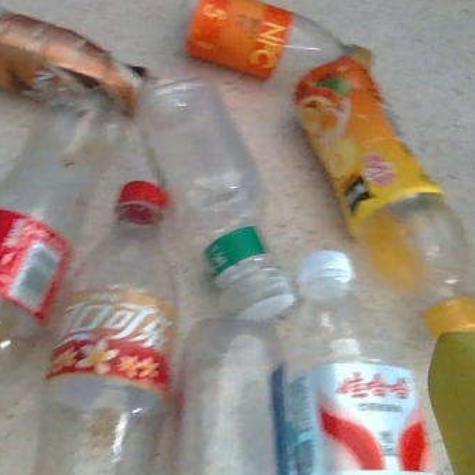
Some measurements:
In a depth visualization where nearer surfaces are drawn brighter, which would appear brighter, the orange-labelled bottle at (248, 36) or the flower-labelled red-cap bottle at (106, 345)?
The flower-labelled red-cap bottle.
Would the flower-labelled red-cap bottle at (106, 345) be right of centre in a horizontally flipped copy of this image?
Yes.
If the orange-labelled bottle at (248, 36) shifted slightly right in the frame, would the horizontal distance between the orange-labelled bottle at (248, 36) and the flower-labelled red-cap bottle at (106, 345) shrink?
No.
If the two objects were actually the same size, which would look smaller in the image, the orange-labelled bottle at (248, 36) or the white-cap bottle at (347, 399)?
The orange-labelled bottle.
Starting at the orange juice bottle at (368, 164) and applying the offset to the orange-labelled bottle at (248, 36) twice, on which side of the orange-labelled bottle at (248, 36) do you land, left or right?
Left.
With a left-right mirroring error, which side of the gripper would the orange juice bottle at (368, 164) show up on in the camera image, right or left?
Left.
